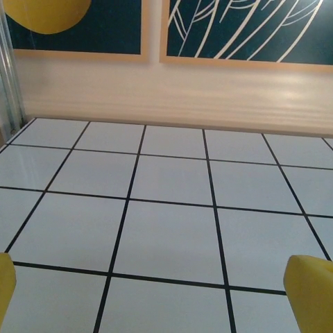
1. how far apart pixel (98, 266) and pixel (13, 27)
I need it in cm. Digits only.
41.0
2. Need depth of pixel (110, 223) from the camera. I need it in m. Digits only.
0.282
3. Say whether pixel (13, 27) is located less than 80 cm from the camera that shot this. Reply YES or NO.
YES.
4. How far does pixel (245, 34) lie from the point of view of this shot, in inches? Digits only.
16.7
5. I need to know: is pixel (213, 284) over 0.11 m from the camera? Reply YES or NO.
YES.
